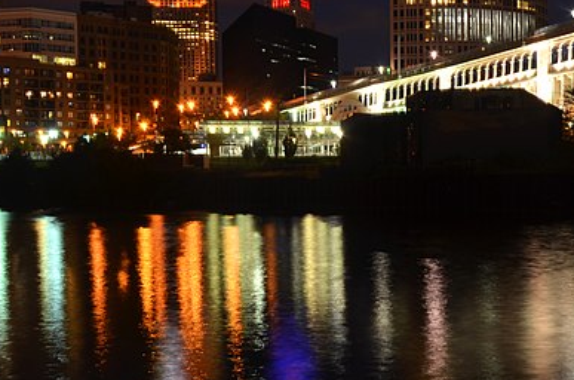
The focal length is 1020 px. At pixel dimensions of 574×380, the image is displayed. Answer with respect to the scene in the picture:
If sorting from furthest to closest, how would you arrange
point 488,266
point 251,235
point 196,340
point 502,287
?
point 251,235 → point 488,266 → point 502,287 → point 196,340

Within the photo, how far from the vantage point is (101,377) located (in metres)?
20.0

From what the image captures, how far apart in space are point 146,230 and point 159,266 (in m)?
22.7

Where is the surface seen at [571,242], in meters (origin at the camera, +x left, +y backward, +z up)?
(-14.11, -49.30, -2.60)

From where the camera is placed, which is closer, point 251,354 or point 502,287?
point 251,354

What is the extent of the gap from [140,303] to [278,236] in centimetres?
2717

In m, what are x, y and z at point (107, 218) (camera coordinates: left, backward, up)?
(13.21, -77.58, -2.17)

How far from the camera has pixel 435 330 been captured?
24167mm

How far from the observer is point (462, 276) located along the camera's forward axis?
35116 mm

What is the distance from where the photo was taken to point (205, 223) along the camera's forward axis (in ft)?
233

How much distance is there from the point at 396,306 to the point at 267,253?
18.8m

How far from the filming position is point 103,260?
44.5 metres

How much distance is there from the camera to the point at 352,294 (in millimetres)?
31353

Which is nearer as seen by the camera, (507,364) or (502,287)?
(507,364)

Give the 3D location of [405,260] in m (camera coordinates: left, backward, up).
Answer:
(-4.85, -41.40, -2.89)

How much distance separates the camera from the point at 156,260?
144 feet

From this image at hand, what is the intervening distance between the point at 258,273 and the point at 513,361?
1851cm

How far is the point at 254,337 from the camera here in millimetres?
23927

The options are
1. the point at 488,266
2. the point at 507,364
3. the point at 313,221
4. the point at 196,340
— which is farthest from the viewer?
the point at 313,221

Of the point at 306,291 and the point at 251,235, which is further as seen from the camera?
the point at 251,235

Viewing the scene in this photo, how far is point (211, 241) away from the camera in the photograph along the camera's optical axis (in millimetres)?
54423

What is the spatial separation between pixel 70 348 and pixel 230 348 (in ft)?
12.0

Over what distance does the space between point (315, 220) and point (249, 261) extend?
29.1 m
